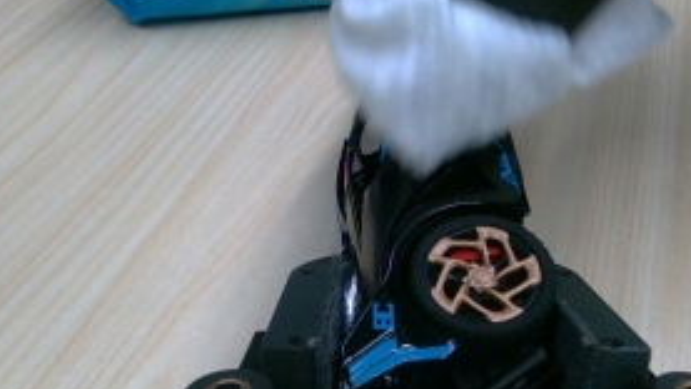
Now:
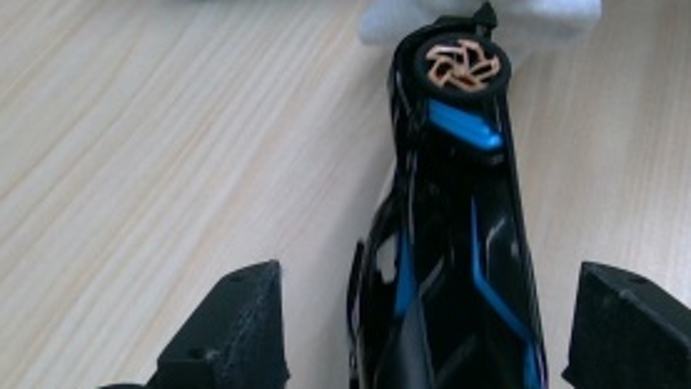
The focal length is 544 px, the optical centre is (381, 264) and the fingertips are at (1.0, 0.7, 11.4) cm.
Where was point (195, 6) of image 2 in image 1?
[145, 35]
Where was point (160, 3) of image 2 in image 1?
[110, 32]
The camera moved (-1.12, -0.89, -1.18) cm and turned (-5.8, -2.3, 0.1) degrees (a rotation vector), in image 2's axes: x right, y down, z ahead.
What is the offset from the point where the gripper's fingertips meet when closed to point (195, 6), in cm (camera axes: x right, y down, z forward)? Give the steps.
Match in image 1: (145, 35)
Lens distortion: small
Corrected for the turn = (145, 35) rotated by (5.8, 2.3, -0.1) degrees = (159, -28)
Disparity in x = 159 - 195 = -36 px
Pixels from centre = 159 - 381 = -222 px
Depth = (focal length × move right - pixels from centre × move ahead) / disparity = (544 × (-1.12) - (-222) × (-1.18)) / (-36) = (-609.28 - 261.96) / (-36) = -871.24 / (-36) = 24.2 cm
Right of the camera ≈ -8.4 cm
Down from the camera ≈ -11.6 cm
From the fingertips = (right, down, depth) - fingertips = (-8.4, -11.6, 24.2) - (1.0, 0.7, 11.4) = (-9.4, -12.3, 12.8) cm
Between the fingers? no
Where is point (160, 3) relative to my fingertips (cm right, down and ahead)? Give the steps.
Match in image 1: (110, 32)
Lens distortion: small
Corrected for the turn = (110, 32) rotated by (5.8, 2.3, -0.1) degrees = (124, -30)
Disparity in x = 124 - 160 = -36 px
Pixels from centre = 124 - 381 = -257 px
Depth = (focal length × move right - pixels from centre × move ahead) / disparity = (544 × (-1.12) - (-257) × (-1.18)) / (-36) = (-609.28 - 303.26) / (-36) = -912.54 / (-36) = 25.3 cm
Right of the camera ≈ -10.4 cm
Down from the camera ≈ -12.3 cm
From the fingertips = (right, down, depth) - fingertips = (-10.4, -12.3, 25.3) - (1.0, 0.7, 11.4) = (-11.4, -13.0, 13.9) cm
Between the fingers? no
